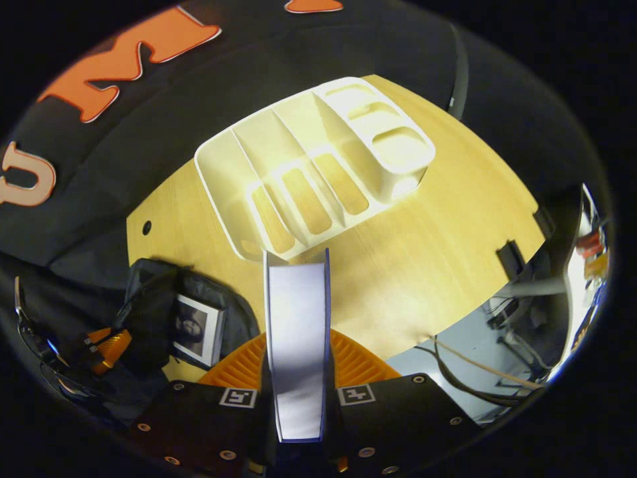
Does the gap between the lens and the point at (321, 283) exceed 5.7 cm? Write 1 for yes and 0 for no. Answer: 1
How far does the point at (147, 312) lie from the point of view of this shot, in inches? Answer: 11.3 in.
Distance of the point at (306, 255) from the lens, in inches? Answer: 15.5 in.
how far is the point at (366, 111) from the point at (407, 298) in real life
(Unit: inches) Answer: 13.8 in.
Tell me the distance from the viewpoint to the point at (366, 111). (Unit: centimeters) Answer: 26.4 cm.
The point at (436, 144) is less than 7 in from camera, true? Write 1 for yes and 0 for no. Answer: 0
